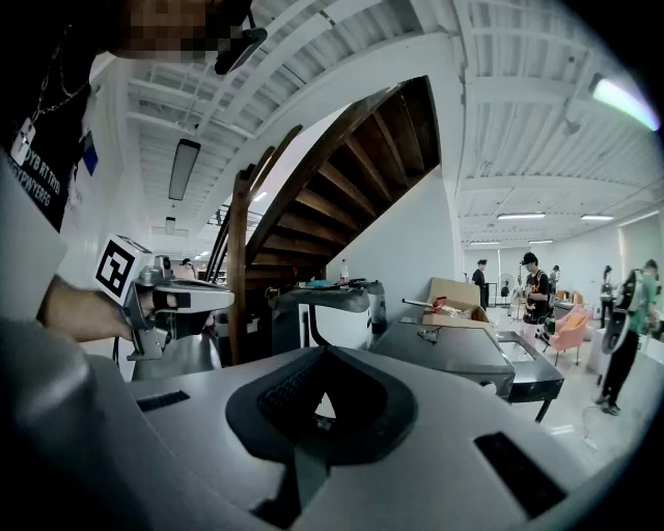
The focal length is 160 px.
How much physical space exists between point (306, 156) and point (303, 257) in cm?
131.4

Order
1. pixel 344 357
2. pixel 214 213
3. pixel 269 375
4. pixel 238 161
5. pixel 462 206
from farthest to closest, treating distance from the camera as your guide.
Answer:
pixel 462 206, pixel 214 213, pixel 238 161, pixel 344 357, pixel 269 375

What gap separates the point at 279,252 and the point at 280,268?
31.4 centimetres

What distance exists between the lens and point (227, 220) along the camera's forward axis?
65.51 inches

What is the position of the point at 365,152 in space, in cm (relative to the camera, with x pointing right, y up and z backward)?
(30.8, 101.7, -119.9)

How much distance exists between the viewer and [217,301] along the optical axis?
0.177 meters

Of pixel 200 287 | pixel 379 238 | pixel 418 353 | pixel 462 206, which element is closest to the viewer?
pixel 200 287

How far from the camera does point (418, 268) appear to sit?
5.859 feet

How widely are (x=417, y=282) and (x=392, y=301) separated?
0.399 meters

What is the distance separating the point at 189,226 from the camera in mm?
3061

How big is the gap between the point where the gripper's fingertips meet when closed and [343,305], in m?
0.796

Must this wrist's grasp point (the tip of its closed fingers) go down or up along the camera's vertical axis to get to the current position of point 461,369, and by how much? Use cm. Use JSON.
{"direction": "down", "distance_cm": 31.2}

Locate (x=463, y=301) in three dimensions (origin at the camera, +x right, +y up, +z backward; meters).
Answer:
(1.425, -0.377, -1.370)

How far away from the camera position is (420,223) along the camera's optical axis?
1.759m

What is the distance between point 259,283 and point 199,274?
5.642ft

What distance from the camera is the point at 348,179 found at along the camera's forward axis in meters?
1.373

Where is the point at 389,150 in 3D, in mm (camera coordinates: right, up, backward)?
(515, 1023, -1147)

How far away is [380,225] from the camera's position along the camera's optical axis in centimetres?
200.7

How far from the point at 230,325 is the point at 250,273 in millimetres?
609

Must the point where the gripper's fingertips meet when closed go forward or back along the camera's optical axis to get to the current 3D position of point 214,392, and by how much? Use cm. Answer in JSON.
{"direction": "back", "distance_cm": 6.1}

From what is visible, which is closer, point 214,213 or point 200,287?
point 200,287

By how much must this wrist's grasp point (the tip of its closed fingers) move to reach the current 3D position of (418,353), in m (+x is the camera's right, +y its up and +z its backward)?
(0.382, -0.320, -0.463)

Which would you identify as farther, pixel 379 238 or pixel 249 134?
pixel 379 238

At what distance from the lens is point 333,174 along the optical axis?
1.171 meters

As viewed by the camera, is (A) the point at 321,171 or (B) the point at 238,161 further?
(B) the point at 238,161

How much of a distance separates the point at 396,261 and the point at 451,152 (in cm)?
140.4

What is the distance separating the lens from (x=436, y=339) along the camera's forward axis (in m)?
0.663
